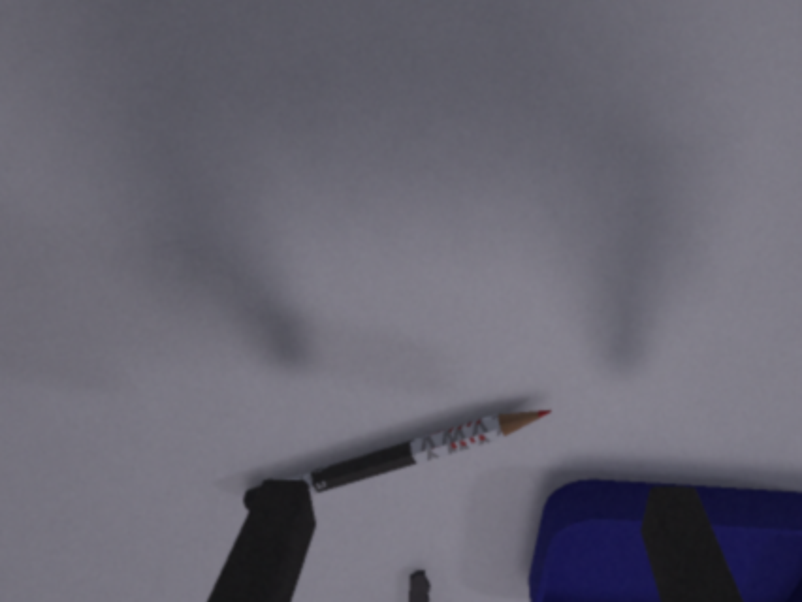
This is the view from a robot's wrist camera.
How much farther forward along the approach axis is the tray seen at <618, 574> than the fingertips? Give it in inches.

I'd say 1.3 inches.

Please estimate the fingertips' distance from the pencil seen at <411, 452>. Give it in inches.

1.3 inches.

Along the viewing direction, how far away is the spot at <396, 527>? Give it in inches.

The camera is 7.0 inches from the spot at <396, 527>.

